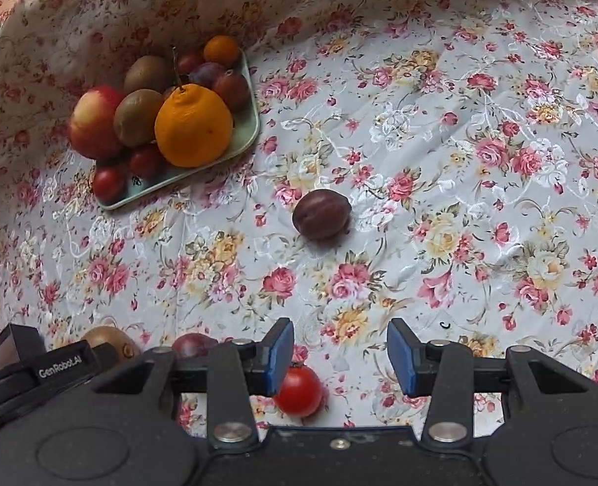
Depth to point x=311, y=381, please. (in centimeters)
Depth: 22.3 centimeters.
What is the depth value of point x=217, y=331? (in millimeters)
Around 272 millimeters.
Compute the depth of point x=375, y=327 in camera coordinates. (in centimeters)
Approximately 24.4 centimeters.
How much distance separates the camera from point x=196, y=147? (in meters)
0.279 meters from the camera.
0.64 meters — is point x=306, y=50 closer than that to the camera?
Yes.
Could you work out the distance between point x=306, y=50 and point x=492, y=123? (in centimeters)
Estimated: 19.1 centimeters.
